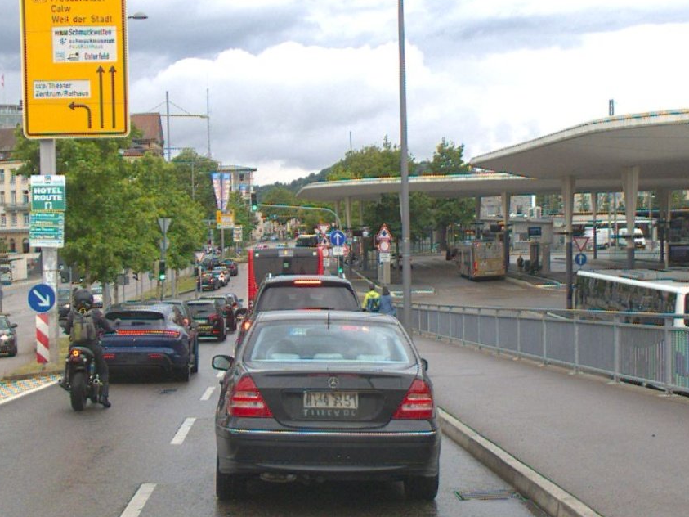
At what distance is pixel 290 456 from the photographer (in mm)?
9088

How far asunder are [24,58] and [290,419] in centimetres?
2138

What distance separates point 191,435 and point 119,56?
1597 cm

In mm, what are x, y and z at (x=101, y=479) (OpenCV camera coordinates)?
(-2057, 1786, 11080)

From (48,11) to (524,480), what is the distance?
2097 cm

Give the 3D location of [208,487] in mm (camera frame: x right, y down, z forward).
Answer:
(-1097, 1758, 10555)

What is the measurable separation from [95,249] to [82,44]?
11310 mm

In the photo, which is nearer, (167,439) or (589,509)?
(589,509)

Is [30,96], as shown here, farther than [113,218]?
No

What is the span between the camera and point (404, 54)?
78.6ft

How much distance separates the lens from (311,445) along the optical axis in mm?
9165

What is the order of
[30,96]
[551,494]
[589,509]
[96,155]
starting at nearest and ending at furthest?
[589,509] < [551,494] < [30,96] < [96,155]

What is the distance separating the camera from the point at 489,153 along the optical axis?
61426mm

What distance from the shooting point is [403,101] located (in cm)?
2394

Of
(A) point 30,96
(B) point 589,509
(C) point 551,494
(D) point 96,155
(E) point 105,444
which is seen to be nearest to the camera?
(B) point 589,509

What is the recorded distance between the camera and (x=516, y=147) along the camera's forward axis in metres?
54.5

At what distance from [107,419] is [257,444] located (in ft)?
25.4

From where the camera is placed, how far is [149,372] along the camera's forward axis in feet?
77.1

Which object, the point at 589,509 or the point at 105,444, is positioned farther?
the point at 105,444

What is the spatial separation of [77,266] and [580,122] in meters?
17.2

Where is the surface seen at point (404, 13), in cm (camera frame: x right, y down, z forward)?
(108, -420, 2396)

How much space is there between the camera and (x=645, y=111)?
40.0 meters

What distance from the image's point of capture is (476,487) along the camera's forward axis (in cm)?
1072
